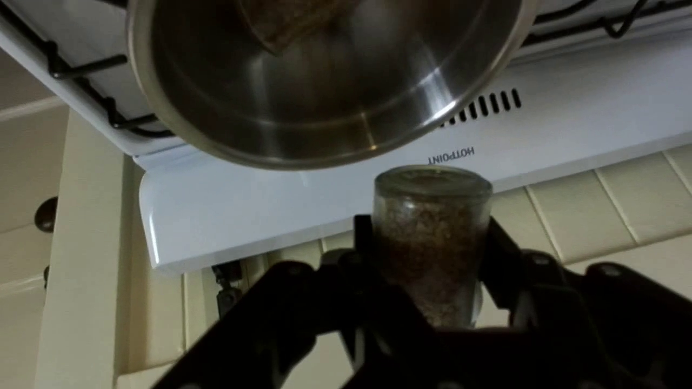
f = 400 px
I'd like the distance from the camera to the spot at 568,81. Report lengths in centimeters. 38.4
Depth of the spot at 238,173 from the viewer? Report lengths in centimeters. 39.1
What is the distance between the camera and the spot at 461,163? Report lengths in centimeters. 37.0
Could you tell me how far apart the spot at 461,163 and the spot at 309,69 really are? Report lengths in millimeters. 182
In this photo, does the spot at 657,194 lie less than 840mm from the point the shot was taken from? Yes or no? yes
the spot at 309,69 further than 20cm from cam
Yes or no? yes
